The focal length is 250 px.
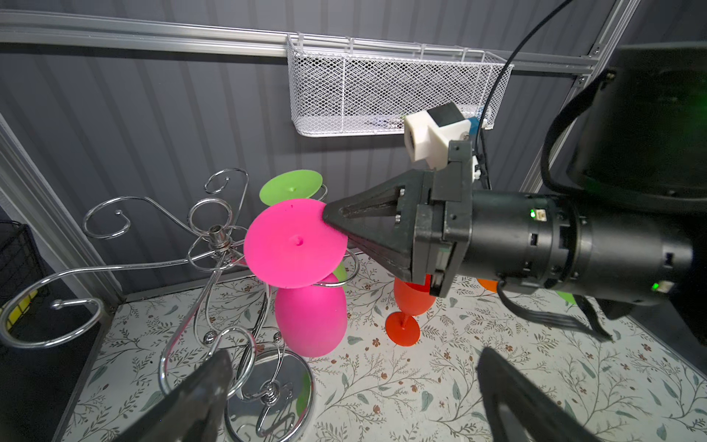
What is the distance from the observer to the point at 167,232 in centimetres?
53.2

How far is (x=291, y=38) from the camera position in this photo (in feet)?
1.308

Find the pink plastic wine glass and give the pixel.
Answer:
[295, 245]

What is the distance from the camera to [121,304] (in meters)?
0.559

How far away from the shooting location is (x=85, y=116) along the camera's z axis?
385mm

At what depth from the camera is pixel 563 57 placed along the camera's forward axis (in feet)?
1.926

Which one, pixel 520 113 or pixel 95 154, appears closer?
pixel 95 154

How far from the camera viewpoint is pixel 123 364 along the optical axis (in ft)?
1.459

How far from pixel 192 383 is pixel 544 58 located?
2.621 ft

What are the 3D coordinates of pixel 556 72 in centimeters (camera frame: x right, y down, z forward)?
(49.5, -34.1, 60.4)

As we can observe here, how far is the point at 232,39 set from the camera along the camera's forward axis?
0.373 meters

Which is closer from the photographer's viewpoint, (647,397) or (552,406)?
(552,406)

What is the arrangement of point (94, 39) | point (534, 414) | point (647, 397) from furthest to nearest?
point (647, 397)
point (94, 39)
point (534, 414)

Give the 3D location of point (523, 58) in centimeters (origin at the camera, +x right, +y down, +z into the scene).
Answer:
(38.1, -34.2, 55.5)

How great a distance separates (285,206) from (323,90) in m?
0.227

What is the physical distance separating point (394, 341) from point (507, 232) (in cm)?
43.1

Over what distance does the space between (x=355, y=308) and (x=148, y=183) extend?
0.475 metres

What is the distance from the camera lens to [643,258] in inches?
4.98
